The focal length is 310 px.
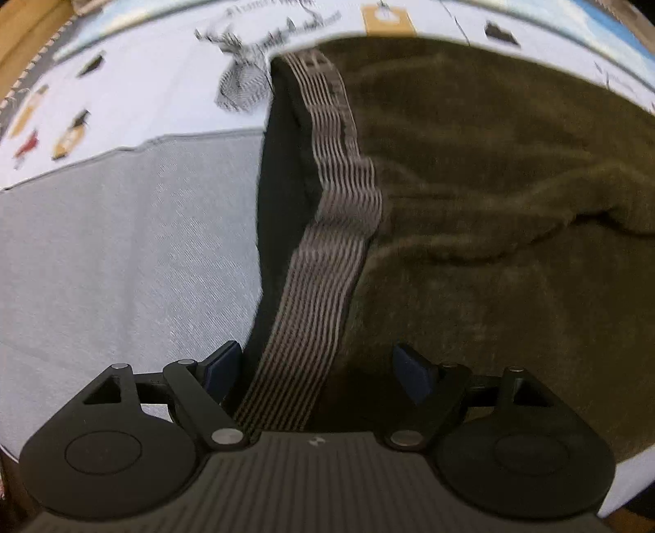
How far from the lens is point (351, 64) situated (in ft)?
0.685

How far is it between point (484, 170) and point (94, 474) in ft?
0.813

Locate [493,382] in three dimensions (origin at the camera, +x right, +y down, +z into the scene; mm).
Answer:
(59, 36, 87)

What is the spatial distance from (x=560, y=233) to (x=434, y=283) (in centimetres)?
11.3

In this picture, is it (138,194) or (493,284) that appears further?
(138,194)

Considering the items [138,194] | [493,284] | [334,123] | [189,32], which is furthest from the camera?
[189,32]

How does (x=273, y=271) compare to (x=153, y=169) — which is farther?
(x=153, y=169)

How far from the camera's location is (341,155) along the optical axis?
184mm

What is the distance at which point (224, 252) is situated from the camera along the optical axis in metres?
0.193

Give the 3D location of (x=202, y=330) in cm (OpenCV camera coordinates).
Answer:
(-7.3, 3.5, 17.9)

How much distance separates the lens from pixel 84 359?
177 mm

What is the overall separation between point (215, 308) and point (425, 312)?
12.5 cm

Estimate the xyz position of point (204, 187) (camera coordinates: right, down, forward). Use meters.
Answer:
(-0.085, -0.064, 0.208)

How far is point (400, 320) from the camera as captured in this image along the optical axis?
162 millimetres

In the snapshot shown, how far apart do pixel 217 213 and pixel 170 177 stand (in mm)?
60

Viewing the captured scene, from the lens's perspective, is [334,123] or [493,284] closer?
[493,284]

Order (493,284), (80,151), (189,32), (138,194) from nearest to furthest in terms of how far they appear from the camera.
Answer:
(493,284)
(138,194)
(80,151)
(189,32)

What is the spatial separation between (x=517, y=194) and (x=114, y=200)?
1.041 ft

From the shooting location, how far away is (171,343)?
0.583 ft

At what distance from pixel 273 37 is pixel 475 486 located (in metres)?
0.381

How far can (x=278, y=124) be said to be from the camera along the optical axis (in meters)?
0.207

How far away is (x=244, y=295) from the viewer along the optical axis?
0.603ft

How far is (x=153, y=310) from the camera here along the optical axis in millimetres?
184
